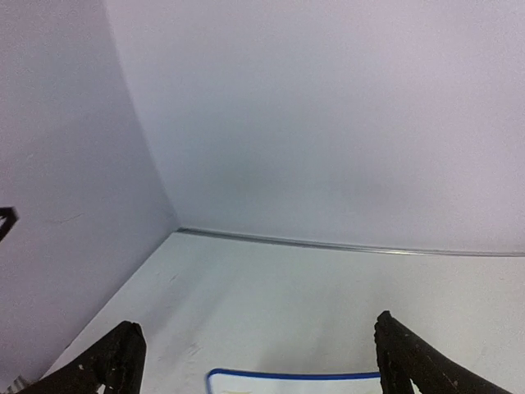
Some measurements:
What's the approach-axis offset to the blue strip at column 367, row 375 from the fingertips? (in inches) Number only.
2.9

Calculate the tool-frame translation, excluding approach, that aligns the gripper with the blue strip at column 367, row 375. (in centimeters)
right 11.6 and down 19.1

